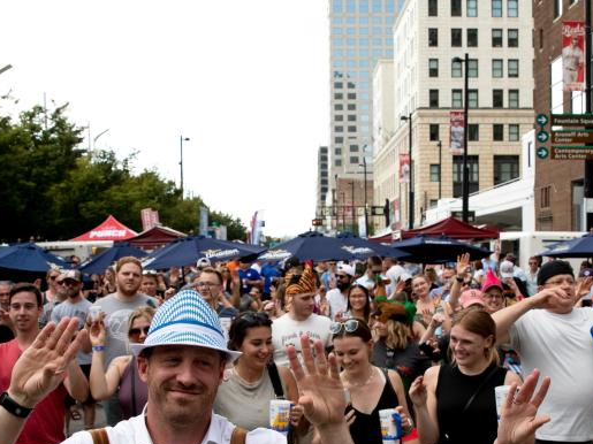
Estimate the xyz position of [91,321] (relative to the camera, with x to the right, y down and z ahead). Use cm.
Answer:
(-90, 44, 386)

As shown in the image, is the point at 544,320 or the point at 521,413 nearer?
the point at 521,413

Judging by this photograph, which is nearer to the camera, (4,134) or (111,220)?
(111,220)

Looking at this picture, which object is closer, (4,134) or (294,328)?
(294,328)

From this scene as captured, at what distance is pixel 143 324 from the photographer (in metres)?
7.06

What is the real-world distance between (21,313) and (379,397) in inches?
93.3

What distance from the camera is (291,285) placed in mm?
7289

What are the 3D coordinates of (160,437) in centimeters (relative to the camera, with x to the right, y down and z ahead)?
(-38, 61, 244)

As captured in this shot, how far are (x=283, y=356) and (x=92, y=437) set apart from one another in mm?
4138

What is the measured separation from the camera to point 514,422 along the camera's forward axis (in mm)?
2580

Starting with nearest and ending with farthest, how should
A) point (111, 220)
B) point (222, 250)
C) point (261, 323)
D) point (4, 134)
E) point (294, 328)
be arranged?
point (261, 323) < point (294, 328) < point (222, 250) < point (111, 220) < point (4, 134)

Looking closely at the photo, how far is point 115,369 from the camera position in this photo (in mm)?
5696

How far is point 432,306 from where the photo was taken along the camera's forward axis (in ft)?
38.3

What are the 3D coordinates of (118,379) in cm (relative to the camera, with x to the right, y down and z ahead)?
(-117, 104, 571)

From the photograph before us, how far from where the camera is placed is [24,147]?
1268 inches

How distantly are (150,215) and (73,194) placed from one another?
35.5 feet

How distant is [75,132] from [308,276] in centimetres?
3025

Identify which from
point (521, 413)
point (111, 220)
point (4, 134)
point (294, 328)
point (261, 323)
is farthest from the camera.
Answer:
point (4, 134)

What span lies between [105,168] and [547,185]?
23001mm

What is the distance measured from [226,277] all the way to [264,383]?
38.9ft

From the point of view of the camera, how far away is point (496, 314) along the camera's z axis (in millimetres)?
5184

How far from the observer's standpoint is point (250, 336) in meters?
4.92

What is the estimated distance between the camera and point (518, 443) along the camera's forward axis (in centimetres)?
254
